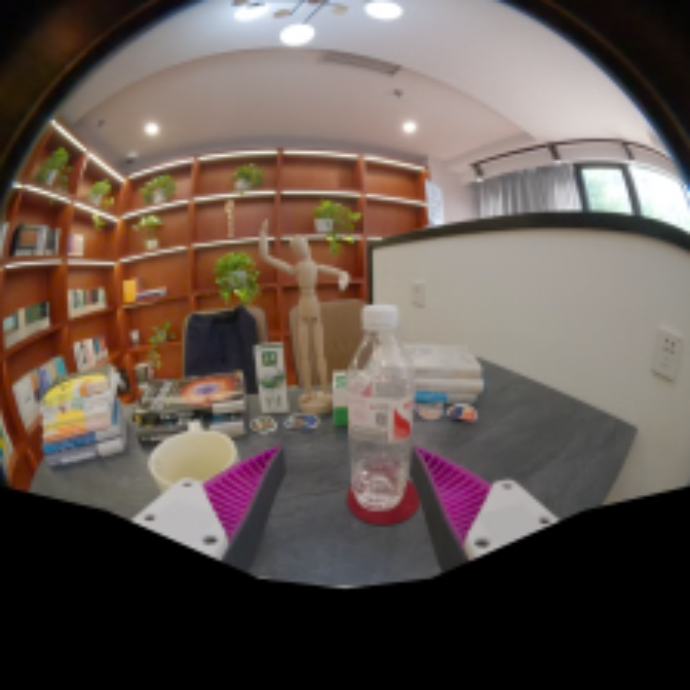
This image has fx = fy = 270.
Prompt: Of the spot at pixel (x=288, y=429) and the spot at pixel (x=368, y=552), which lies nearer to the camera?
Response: the spot at pixel (x=368, y=552)

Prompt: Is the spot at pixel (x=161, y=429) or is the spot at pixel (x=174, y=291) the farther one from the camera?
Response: the spot at pixel (x=174, y=291)

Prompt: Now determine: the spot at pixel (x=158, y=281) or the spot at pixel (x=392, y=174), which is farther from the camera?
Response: the spot at pixel (x=392, y=174)

